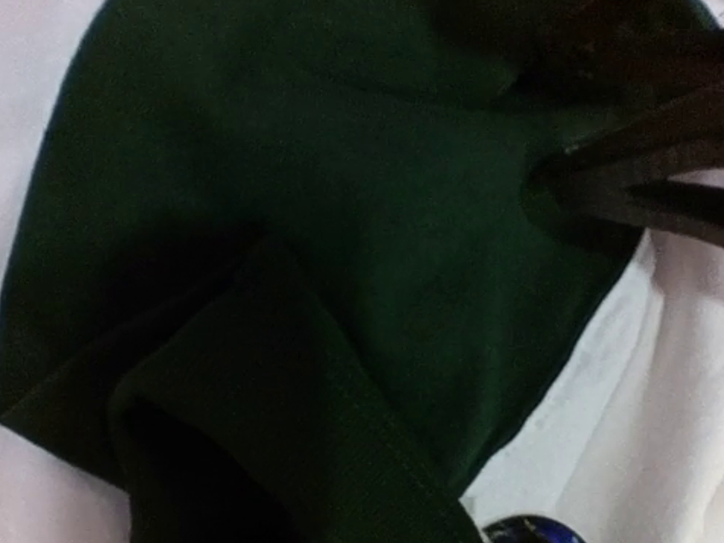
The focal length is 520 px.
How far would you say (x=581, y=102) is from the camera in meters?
0.122

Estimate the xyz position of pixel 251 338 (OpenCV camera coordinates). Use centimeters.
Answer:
(-1.7, 1.0, 8.0)

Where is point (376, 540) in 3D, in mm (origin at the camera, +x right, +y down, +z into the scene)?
(2, 43, 75)

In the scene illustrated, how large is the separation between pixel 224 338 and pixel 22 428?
0.153 ft

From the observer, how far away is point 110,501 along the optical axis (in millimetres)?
91

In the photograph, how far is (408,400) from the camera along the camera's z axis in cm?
10.0

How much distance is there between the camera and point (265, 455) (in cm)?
7.5

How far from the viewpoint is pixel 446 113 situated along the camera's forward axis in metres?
0.106

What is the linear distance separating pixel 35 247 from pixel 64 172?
15mm

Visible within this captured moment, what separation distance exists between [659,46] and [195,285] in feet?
0.424

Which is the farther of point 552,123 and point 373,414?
point 552,123

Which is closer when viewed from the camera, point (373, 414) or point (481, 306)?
point (373, 414)

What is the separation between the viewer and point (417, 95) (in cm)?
10.5

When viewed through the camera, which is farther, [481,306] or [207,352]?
[481,306]

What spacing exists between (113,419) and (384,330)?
2.04 inches

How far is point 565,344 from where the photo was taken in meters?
0.117

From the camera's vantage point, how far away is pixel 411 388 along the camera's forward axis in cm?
10.1

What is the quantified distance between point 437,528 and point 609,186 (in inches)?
2.86

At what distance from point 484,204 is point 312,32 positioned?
0.050 m

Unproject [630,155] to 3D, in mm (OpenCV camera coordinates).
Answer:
(49, -22, 85)

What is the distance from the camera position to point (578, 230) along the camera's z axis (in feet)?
0.384
